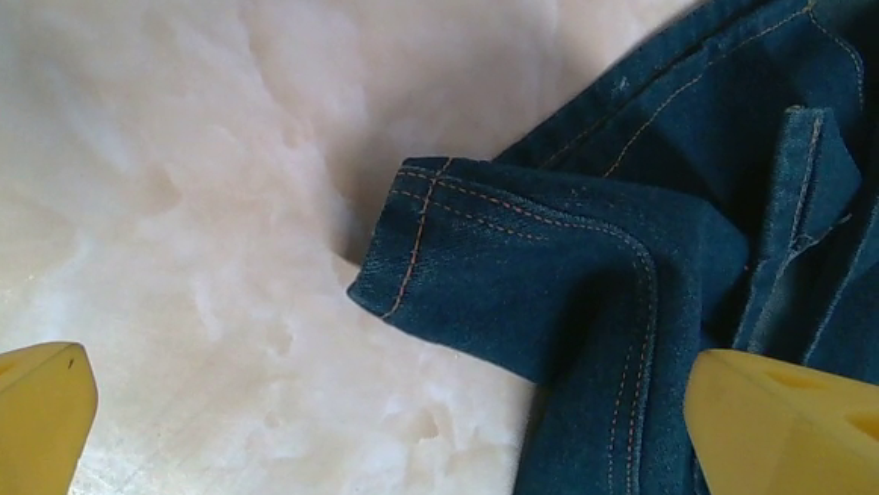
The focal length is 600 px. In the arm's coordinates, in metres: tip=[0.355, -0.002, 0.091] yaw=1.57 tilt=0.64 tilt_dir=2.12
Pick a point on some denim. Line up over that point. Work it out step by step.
Denim: pixel (752, 115)
Spot straight below the gripper: (233, 253)
Offset right in the image ≈ 0.216 m
Offset up in the image ≈ 0.033 m
Image right, in the arm's axes = (cos(yaw), sin(yaw)) = (cos(1.57), sin(1.57)) = (0.001, 1.000)
Image up, in the arm's axes = (-sin(yaw), cos(yaw)) = (-1.000, 0.001)
Move = offset right · image right + offset up · image up = 0.216 · (0.001, 1.000) + 0.033 · (-1.000, 0.001) = (-0.033, 0.216) m
Goal = tip + move = (0.355, -0.002) + (-0.033, 0.216) = (0.322, 0.214) m
Length of the move = √((-0.033)² + 0.216²) = 0.219 m
Lined up before moving (within 0.02 m)? 0.219 ≥ 0.02, so no
